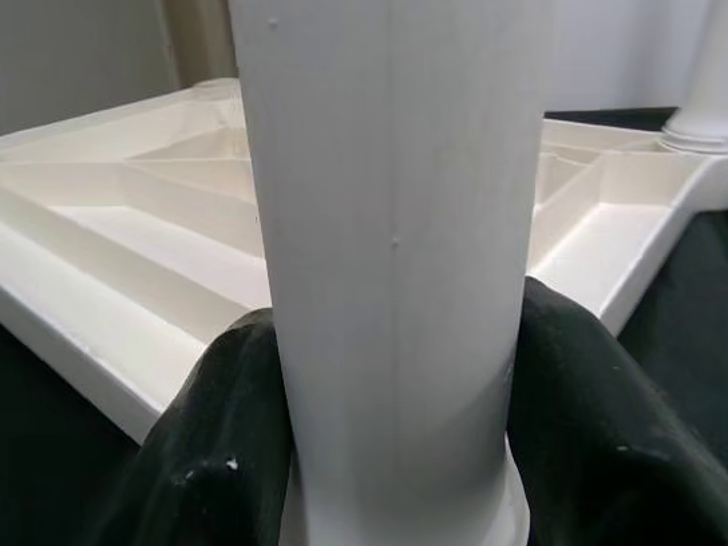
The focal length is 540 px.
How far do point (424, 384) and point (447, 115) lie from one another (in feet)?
0.10

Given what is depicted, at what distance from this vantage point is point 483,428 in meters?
0.07

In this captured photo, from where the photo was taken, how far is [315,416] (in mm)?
71

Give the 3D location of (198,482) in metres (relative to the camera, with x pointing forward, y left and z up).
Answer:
(0.055, 0.017, -0.022)

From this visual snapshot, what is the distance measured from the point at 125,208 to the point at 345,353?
0.28 m

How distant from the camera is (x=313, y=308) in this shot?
0.213 ft

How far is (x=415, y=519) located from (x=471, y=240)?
0.04m

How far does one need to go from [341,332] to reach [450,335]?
0.01m

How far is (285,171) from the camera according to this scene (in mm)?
61

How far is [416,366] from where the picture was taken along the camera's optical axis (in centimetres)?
6.4

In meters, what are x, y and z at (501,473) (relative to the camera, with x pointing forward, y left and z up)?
(0.079, -0.020, -0.029)

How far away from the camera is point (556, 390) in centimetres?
6.4

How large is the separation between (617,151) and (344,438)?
0.31m

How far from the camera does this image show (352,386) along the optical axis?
6.7 centimetres

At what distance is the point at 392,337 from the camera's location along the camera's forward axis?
0.206ft

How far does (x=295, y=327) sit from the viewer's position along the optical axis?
0.224 ft

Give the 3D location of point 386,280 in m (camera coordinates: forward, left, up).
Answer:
(0.061, -0.002, -0.001)
